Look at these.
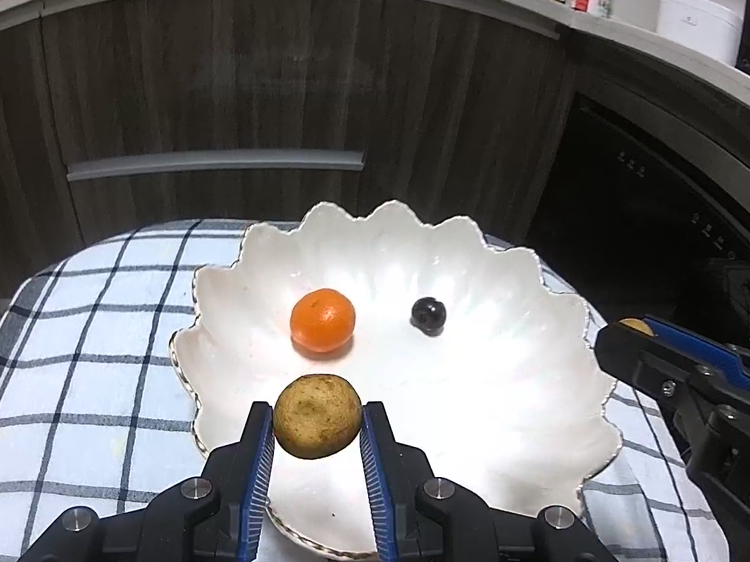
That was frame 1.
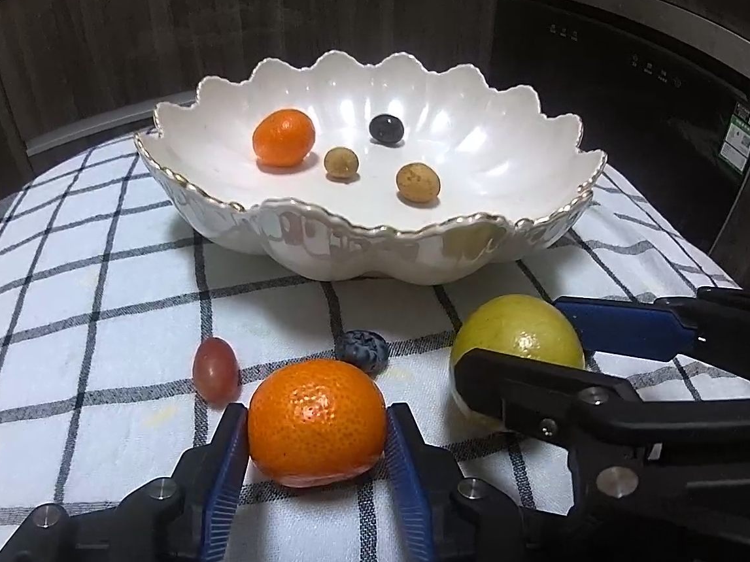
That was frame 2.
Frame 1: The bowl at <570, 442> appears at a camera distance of 0.20 metres.
